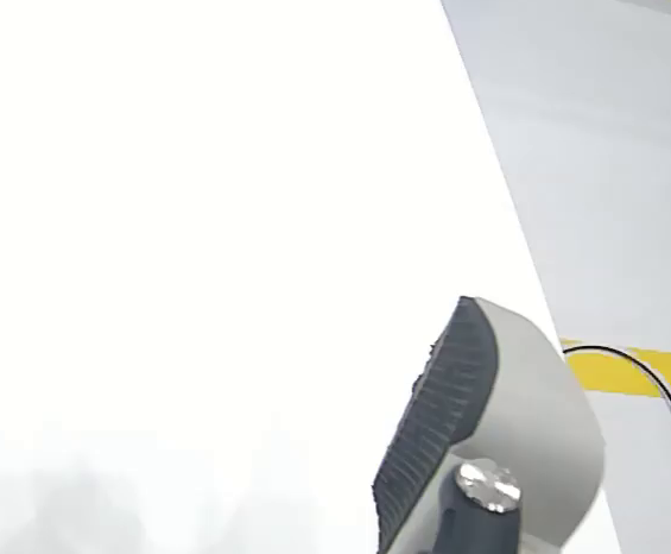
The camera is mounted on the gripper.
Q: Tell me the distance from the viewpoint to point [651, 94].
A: around 1.907 metres
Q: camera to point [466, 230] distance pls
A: around 0.304 metres
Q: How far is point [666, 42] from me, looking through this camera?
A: around 2.139 metres
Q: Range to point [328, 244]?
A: around 0.270 metres
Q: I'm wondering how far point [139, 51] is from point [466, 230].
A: around 0.192 metres
